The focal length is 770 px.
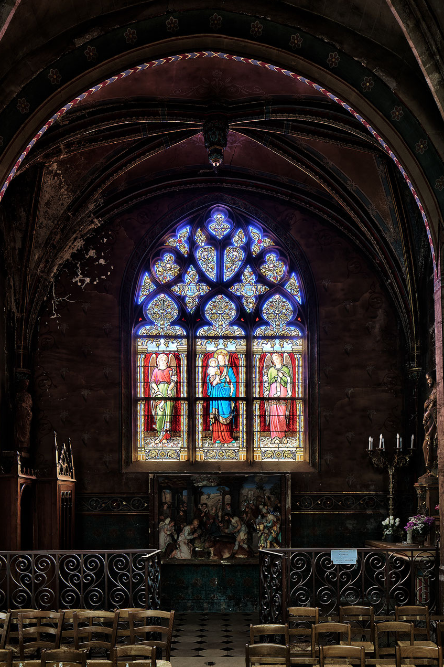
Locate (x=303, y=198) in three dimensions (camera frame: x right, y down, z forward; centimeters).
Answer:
(168, -277, 1593)

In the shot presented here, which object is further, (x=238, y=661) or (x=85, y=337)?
(x=85, y=337)

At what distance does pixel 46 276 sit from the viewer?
15.3 m

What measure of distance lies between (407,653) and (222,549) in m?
8.17

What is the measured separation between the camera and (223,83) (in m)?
12.5

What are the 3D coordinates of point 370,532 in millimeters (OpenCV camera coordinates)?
(2922, 3899, 15015)

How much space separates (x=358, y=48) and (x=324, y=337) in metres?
6.72

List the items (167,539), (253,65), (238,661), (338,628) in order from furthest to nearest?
(167,539), (253,65), (238,661), (338,628)

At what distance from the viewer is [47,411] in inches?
604

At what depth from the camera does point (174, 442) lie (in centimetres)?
1580

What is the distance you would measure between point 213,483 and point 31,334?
4613 millimetres

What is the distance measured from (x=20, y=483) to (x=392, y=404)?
7.47 metres

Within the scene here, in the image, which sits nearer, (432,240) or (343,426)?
(432,240)

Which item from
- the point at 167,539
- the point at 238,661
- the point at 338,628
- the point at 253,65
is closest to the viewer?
the point at 338,628

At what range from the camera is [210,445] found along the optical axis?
15.8m

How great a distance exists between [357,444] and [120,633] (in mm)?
8540

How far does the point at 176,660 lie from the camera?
367 inches

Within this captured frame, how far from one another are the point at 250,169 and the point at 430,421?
6297 millimetres

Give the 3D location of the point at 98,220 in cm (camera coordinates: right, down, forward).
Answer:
(-251, -230, 1584)

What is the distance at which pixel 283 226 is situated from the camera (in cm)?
1635

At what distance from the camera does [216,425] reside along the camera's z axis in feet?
52.1

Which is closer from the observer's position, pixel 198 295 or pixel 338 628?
pixel 338 628

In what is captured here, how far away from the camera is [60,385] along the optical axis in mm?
15454
